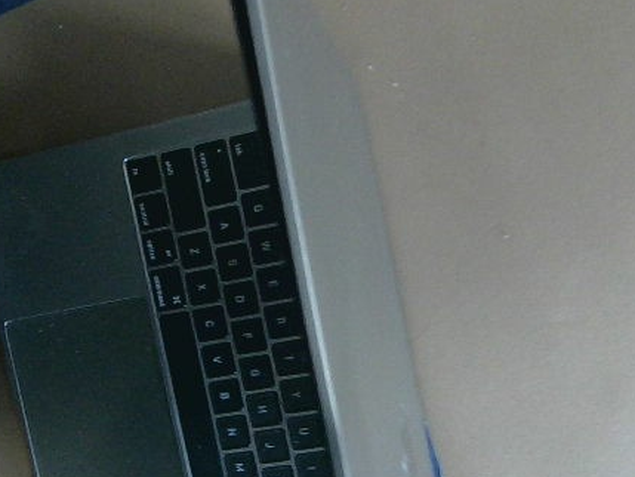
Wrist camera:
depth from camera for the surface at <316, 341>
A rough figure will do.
0.13 m.
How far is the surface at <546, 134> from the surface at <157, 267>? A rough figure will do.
0.20 m.
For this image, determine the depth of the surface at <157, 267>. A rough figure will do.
0.36 m.
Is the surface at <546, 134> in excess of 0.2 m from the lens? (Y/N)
Y.
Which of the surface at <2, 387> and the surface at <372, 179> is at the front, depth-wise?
The surface at <372, 179>.
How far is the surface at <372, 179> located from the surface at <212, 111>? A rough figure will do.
0.09 m.
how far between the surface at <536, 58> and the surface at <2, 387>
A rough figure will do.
0.33 m.
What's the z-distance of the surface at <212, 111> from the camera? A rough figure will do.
0.35 m.
